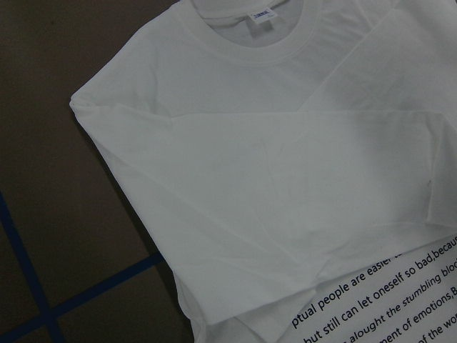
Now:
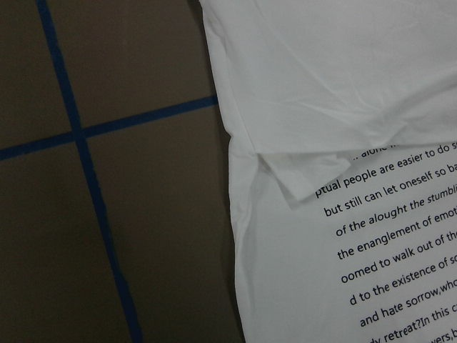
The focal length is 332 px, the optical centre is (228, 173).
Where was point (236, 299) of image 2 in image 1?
out of view
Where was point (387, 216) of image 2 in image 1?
[367, 331]
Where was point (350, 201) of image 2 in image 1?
[328, 325]
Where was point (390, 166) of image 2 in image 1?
[361, 275]
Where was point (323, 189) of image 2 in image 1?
[300, 317]
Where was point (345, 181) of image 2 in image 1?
[320, 303]
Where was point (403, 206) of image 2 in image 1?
[380, 317]
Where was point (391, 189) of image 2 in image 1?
[366, 301]
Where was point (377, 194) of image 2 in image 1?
[353, 309]
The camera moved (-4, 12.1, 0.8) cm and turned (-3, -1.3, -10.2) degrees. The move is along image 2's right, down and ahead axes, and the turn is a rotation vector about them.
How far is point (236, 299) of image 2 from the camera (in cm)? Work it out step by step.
In image 1: out of view, so can't triangulate
Depth ≈ 30.6 cm
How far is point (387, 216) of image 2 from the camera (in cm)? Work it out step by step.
In image 1: (367, 331)
Lens distortion: small
With the camera's turn undone = (367, 331) rotated by (3, 1.3, 10.2) degrees = (344, 334)
Shift in y = 334 - 216 = 118 px
Pixels from centre = 334 - 173 = 161 px
Depth = (focal length * move down - pixels from centre * move ahead) / shift = (332 * 12.1 - 161 * 0.8) / 118 = (4017.2 - 128.8) / 118 = 3888.4 / 118 = 33.0 cm
